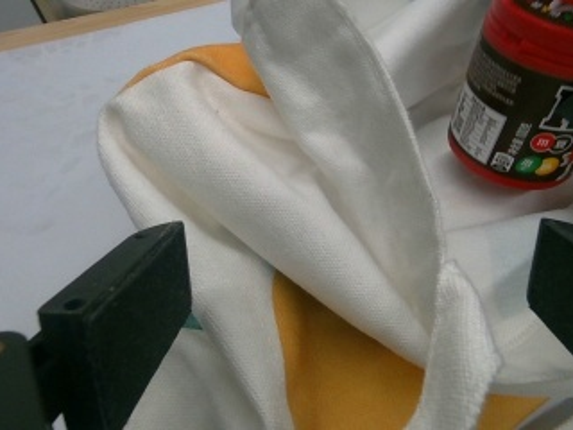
Input: Compute the depth of the spot at pixel column 178, row 398 in camera coordinates. Give it in inches.
Output: 5
Input: Which one is more in the foreground, the spot at pixel column 165, row 226 or the spot at pixel column 554, row 79?
Output: spot at pixel column 165, row 226
Input: In this image, is the spot at pixel column 160, row 117 over 9 inches away from the camera?
Output: no
Input: Looking at this photo, what's the depth of the spot at pixel column 328, row 294? Give it in inches.
Output: 4
Input: Quick one: depth of the spot at pixel column 409, row 371? Give it in inches.
Output: 5
